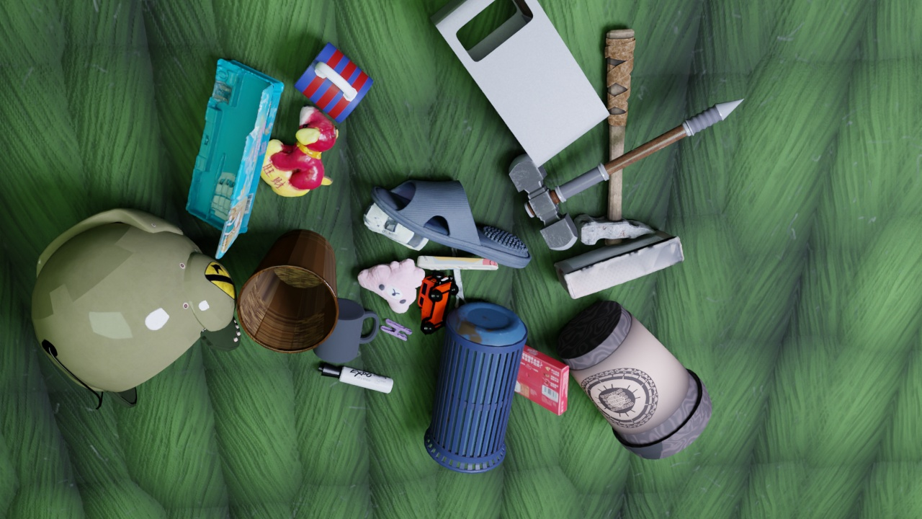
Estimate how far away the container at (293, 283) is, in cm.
94.9
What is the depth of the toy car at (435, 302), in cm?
104.9
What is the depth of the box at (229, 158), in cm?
88.6
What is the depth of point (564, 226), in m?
0.91
